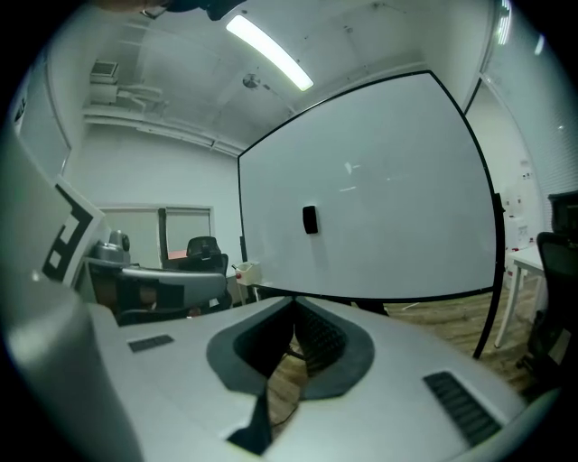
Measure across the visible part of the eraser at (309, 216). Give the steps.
Real size ~ 11.1 cm
Opposite edges: (308, 205), (311, 233)
Size in the image = sqrt((311 - 308)**2 + (233 - 205)**2) = 28 px
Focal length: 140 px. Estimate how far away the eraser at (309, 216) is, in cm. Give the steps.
Depth = focal length * real size / size in the image = 140 * 11.1 / 28 = 55.5 cm
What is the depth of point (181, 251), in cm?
180.7
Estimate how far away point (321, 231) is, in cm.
53.4
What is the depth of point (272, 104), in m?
2.05
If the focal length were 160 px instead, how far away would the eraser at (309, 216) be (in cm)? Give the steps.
Depth = focal length * real size / size in the image = 160 * 11.1 / 28 = 63.4 cm
